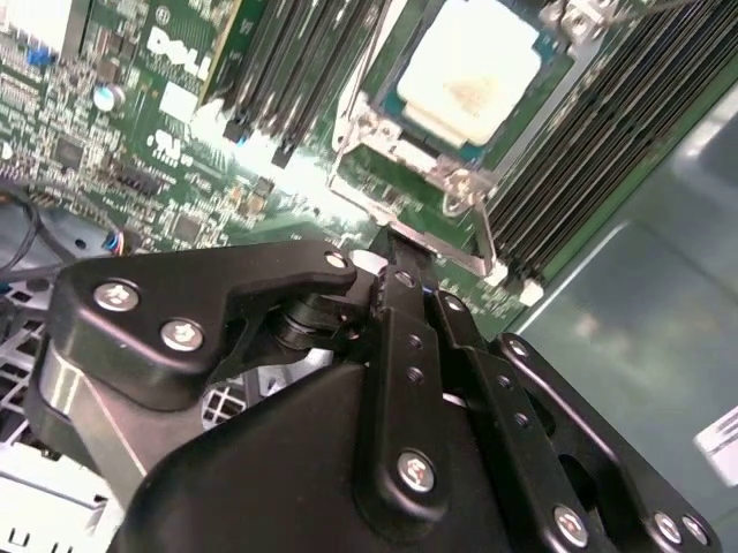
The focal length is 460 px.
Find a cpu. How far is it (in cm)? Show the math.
Pixel: (473, 69)
Endpoints: (420, 40), (518, 101)
Span in the image = √((518 - 420)² + (101 - 40)²) = 115 px
Real span ≈ 4.4 cm
Distance = focal length · real span / span in the image = 460 · 4.4 / 115 = 17.6 cm
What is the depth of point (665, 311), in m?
0.160
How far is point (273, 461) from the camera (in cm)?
6.4
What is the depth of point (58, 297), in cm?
6.9
